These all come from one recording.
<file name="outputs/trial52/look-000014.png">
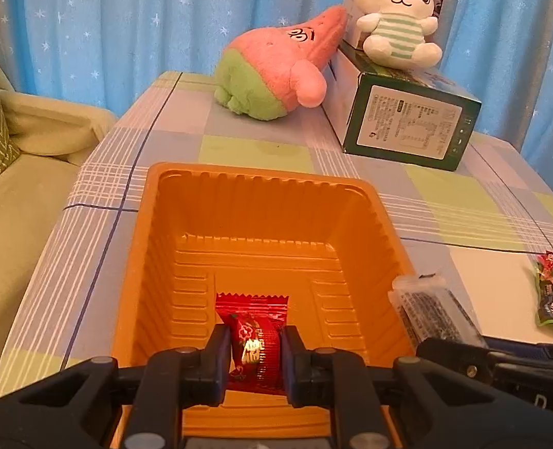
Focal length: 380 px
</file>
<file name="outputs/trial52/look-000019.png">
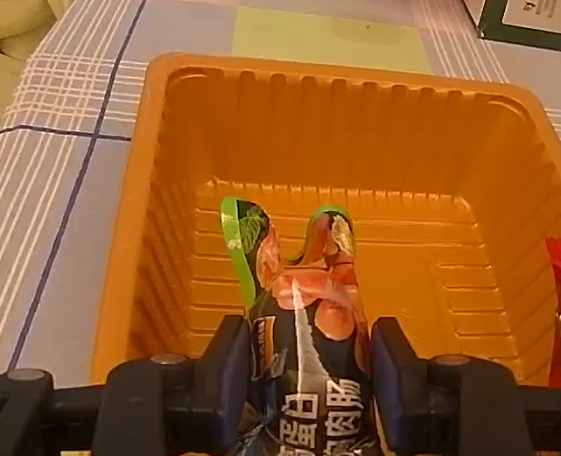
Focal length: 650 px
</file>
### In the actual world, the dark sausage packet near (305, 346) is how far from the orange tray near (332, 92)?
21.7 cm

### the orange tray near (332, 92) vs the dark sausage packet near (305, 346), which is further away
the orange tray

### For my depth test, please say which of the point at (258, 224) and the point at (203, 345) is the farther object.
the point at (203, 345)

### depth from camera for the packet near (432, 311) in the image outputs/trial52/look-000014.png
19.3 cm

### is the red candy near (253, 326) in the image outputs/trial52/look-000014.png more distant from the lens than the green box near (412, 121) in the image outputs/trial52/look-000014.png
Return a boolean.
false

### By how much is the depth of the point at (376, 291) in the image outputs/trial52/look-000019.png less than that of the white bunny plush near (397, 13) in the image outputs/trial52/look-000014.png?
14.4 cm

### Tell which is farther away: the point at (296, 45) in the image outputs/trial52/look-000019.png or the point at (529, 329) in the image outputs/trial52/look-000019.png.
the point at (296, 45) in the image outputs/trial52/look-000019.png

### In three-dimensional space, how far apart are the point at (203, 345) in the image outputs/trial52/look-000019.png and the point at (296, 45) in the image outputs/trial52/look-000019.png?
26.9 cm

